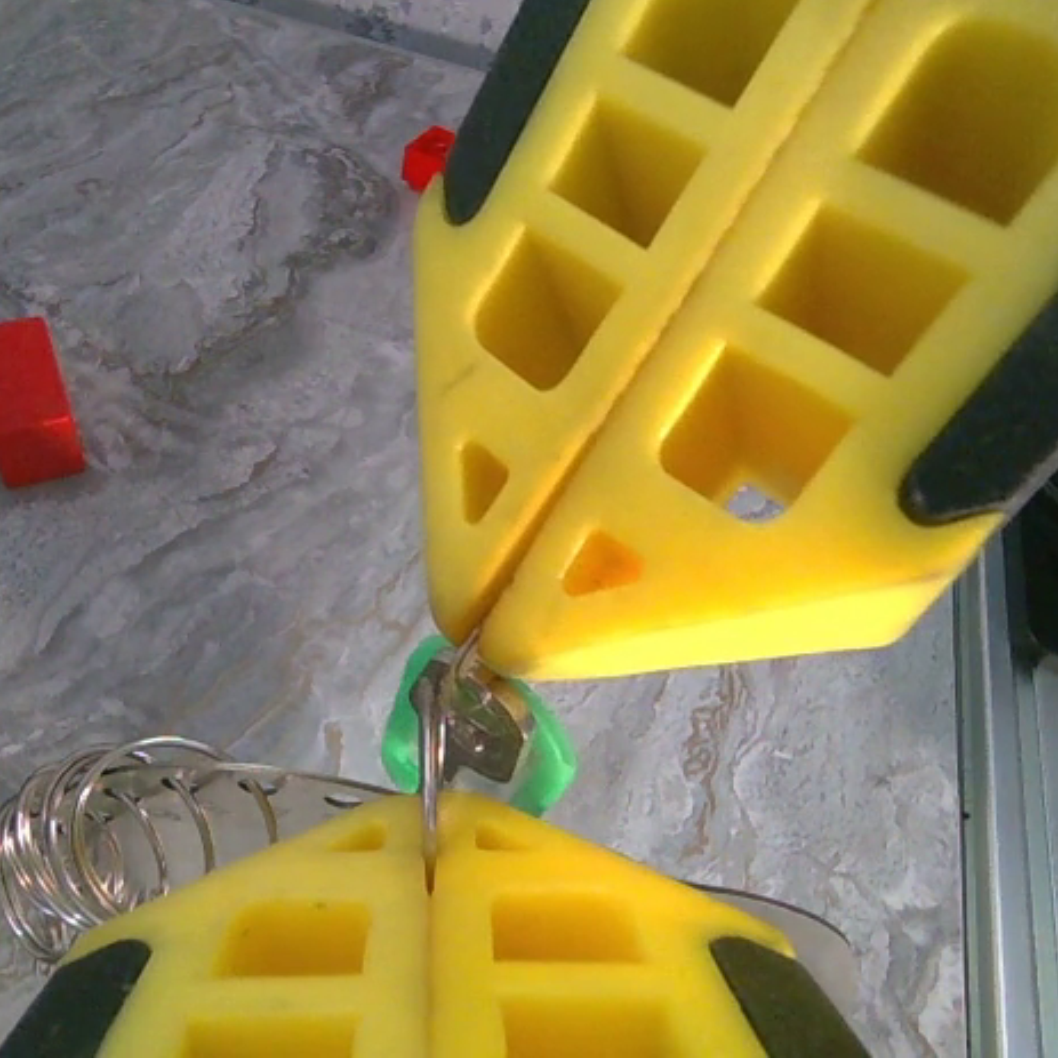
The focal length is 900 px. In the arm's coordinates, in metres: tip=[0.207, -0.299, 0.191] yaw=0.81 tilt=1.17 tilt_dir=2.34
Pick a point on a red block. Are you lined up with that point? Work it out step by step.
Red block: at (30, 428)
Going straight down, the gripper lands: below the picture
Gap right in the picture ≈ -0.125 m
Gap up in the picture ≈ 0.194 m
Picture right, in the arm's axes = (cos(yaw), sin(yaw)) = (cos(0.81), sin(0.81)) = (0.689, 0.724)
Picture up, in the arm's axes = (-sin(yaw), cos(yaw)) = (-0.724, 0.689)
Move = gap right * picture right + gap up * picture up = -0.125 * (0.689, 0.724) + 0.194 * (-0.724, 0.689) = (-0.227, 0.043) m
New position = tip + move = (0.207, -0.299) + (-0.227, 0.043) = (-0.020, -0.256) m
Distance to move = sqrt((-0.227)^2 + 0.043^2) = 0.231 m
Lined up (within 0.02 m)? 0.231 >= 0.02, so no
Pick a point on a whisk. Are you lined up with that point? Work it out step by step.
Whisk: at (113, 828)
Going straight down, the gripper lands: below the picture
Gap right in the picture ≈ -0.078 m
Gap up in the picture ≈ 0.072 m
Picture right, in the arm's axes = (cos(yaw), sin(yaw)) = (cos(0.81), sin(0.81)) = (0.689, 0.724)
Picture up, in the arm's axes = (-sin(yaw), cos(yaw)) = (-0.724, 0.689)
Move = gap right * picture right + gap up * picture up = -0.078 * (0.689, 0.724) + 0.072 * (-0.724, 0.689) = (-0.106, -0.007) m
New position = tip + move = (0.207, -0.299) + (-0.106, -0.007) = (0.101, -0.306) m
Distance to move = sqrt((-0.106)^2 + (-0.007)^2) = 0.106 m
Lined up (within 0.02 m)? 0.106 >= 0.02, so no
